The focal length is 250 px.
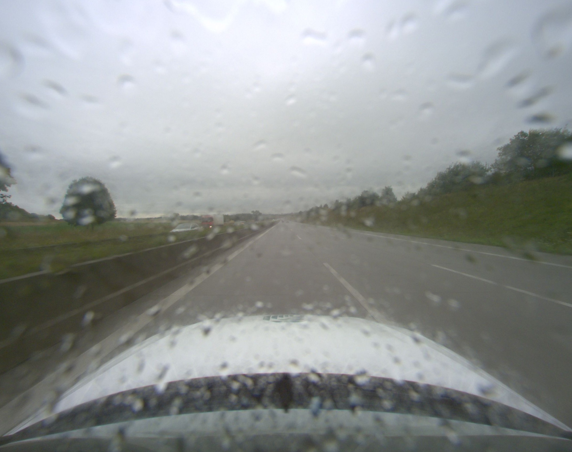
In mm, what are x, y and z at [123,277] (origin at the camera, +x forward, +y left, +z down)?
(4737, 3084, 960)

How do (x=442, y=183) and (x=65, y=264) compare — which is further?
(x=442, y=183)

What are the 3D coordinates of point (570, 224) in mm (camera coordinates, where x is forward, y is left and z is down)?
(14876, -16205, -81)

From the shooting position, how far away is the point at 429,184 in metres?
49.6

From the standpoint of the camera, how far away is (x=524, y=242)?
13423 millimetres

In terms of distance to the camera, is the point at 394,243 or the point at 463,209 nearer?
the point at 394,243

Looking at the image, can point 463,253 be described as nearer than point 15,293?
No

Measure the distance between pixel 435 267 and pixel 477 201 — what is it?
25.9 m

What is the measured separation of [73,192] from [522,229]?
5572 centimetres

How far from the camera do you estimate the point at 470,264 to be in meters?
8.61

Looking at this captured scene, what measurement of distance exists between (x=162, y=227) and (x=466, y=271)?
58025 mm

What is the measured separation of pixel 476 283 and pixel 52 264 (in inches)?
328

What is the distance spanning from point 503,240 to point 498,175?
73.9 feet

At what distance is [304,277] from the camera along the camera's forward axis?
22.6 ft

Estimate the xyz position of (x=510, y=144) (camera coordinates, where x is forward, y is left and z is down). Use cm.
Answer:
(2827, -2462, -889)

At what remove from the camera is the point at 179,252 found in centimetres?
735

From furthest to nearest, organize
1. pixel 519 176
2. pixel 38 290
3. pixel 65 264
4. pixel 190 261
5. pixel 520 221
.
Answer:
pixel 519 176 > pixel 520 221 > pixel 190 261 > pixel 65 264 > pixel 38 290

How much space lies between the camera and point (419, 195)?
4855cm

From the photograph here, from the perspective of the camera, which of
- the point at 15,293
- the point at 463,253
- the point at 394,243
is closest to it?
the point at 15,293

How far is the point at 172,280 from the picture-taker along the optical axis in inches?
252

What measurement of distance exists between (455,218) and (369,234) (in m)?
8.80

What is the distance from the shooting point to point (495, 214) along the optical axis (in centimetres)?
2221

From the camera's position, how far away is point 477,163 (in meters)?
35.9
